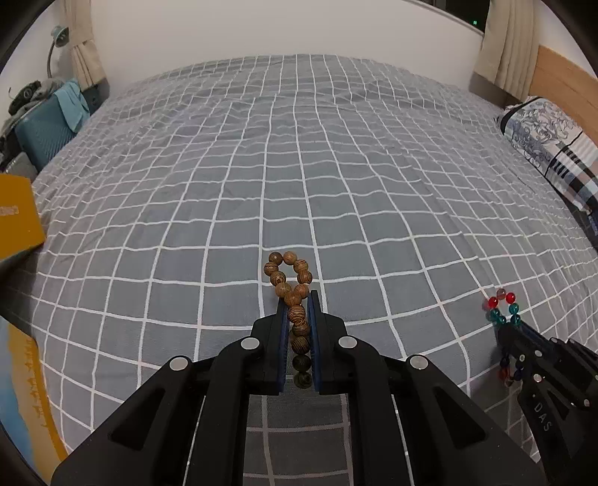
Comparing the grey bedspread seen at (x=299, y=168) with the spot at pixel (x=261, y=387), the nearer to the camera is the spot at pixel (x=261, y=387).
Comparing the spot at pixel (x=176, y=155) with the spot at pixel (x=194, y=251), the nearer to the camera is the spot at pixel (x=194, y=251).
Comparing the spot at pixel (x=236, y=363) with the spot at pixel (x=159, y=345), the nearer to the camera is the spot at pixel (x=236, y=363).
Comparing the spot at pixel (x=439, y=265) with the spot at pixel (x=292, y=309), the nearer to the camera is the spot at pixel (x=292, y=309).
The distance of the spot at pixel (x=261, y=387) from the grey bedspread seen at (x=299, y=168) is about 27.1 cm.
The spot at pixel (x=439, y=265) and the spot at pixel (x=159, y=345) sit about 25.0 cm from each other.
